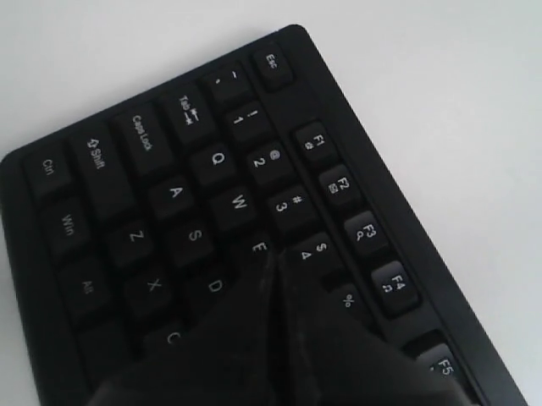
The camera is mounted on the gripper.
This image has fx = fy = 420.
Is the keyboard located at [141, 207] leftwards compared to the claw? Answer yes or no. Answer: yes
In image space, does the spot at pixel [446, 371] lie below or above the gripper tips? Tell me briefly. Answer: In the image, the spot at pixel [446, 371] is below the gripper tips.
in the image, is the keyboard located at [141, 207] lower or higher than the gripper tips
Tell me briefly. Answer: In the image, the keyboard located at [141, 207] appears higher than the gripper tips.
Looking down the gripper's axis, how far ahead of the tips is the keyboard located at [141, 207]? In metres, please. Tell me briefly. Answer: The axial distance from the jaws to the keyboard located at [141, 207] is 0.040 metres.
